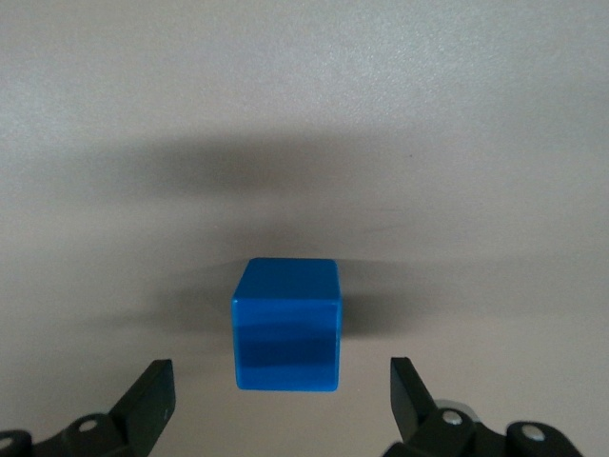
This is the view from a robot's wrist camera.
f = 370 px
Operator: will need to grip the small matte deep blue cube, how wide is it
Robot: about 2.0in
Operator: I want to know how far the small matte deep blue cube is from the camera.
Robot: about 6.6in
